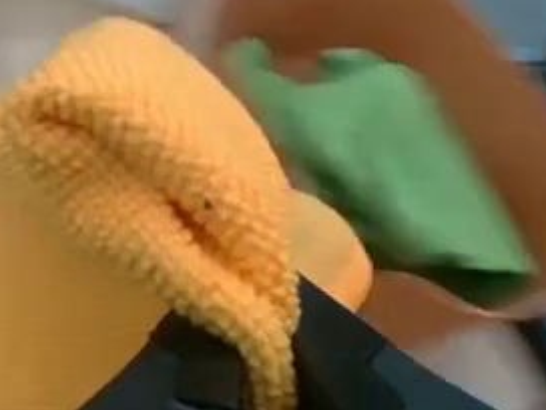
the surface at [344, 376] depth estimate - 69 millimeters
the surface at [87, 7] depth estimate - 478 millimeters
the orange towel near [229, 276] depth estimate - 82 millimeters
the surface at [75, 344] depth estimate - 106 millimeters
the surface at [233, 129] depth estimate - 92 millimeters
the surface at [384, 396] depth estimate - 65 millimeters
